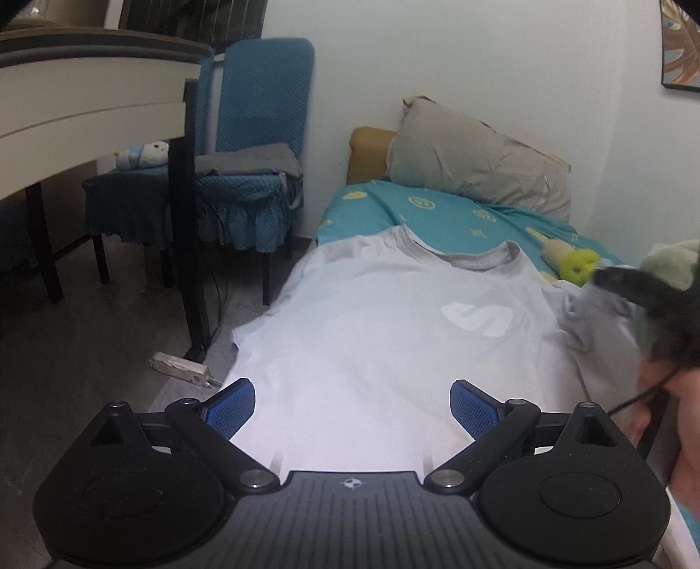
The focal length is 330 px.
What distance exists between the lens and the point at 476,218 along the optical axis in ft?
2.82

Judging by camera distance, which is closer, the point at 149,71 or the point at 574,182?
the point at 149,71

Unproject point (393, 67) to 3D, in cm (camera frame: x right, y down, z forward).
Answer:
(15.2, -89.7, 97.9)

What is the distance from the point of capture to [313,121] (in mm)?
1127

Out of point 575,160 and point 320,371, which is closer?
point 320,371

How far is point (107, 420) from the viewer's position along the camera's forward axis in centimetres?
7.1

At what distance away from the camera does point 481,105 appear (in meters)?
1.01

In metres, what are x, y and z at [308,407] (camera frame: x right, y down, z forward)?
(-0.038, 0.086, 0.266)

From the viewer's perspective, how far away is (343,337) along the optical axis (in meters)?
0.34

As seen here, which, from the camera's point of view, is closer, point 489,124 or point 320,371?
point 320,371

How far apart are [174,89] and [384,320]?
0.56 metres

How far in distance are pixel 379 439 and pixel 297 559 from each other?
213mm

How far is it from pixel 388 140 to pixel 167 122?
0.78 metres

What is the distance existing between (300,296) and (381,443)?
224 millimetres

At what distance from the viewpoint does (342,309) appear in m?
0.38

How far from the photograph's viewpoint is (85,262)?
1.14m

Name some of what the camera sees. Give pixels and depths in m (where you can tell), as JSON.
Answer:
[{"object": "power strip", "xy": [180, 366], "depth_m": 0.729}, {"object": "white table", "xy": [88, 101]}, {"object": "grey pillow", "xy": [473, 158], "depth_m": 0.947}, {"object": "light grey T-shirt", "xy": [372, 315], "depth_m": 0.370}, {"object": "yellow-green toy", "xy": [578, 263], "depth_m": 0.579}, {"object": "teal patterned sheet", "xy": [442, 210], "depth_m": 0.851}]

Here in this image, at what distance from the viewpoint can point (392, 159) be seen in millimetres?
1015
